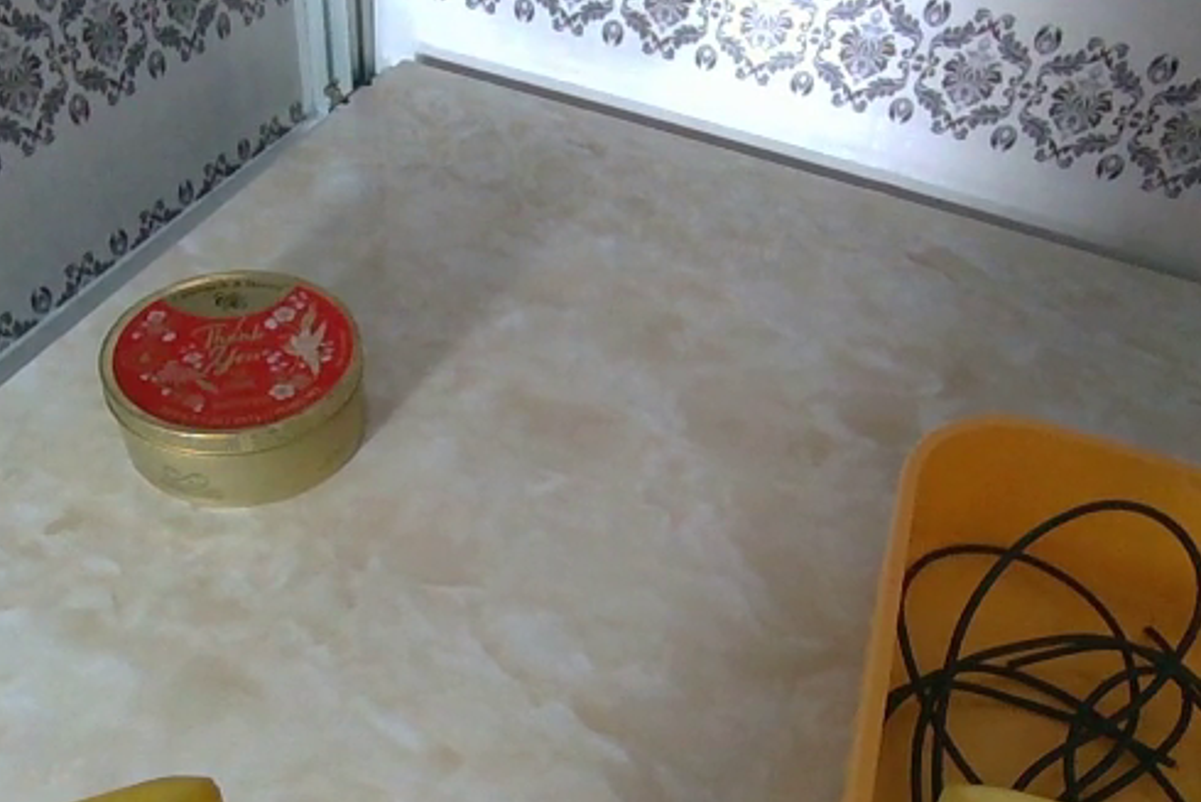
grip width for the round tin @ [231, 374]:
9 centimeters
